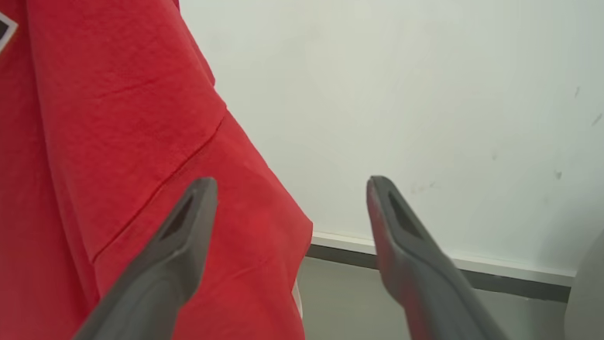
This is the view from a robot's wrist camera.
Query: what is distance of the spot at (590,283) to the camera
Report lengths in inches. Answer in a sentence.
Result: Along the camera's viewing axis, the spot at (590,283) is 17 inches out.
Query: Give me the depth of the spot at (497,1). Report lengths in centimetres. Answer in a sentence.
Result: Relative to the camera, the spot at (497,1) sits at a depth of 48 centimetres.
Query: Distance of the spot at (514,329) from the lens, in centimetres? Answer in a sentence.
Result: The camera sees the spot at (514,329) at a depth of 60 centimetres.
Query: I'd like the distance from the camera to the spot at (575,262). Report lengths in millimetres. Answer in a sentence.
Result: The estimated depth of the spot at (575,262) from the camera is 589 millimetres.
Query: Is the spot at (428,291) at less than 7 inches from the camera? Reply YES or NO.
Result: YES
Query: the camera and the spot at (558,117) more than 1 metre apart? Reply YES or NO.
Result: NO
